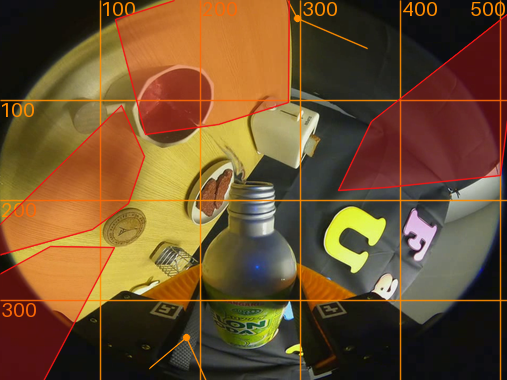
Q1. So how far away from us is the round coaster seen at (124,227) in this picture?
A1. Roughly 9.3 inches.

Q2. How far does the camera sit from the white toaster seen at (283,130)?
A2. Roughly 15.7 inches.

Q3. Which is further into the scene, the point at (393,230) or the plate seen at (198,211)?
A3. The point at (393,230).

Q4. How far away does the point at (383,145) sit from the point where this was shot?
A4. Roughly 31.5 inches.

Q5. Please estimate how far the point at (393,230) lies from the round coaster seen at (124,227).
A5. Roughly 43.8 inches.

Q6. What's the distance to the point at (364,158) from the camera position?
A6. Roughly 31.2 inches.

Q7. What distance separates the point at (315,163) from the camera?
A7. Roughly 31.2 inches.

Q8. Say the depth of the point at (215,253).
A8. Roughly 3.8 inches.

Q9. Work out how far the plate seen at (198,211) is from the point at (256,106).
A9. Roughly 14.4 inches.

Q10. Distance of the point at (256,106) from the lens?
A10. Roughly 16.9 inches.

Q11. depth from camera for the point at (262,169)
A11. Roughly 31.2 inches.

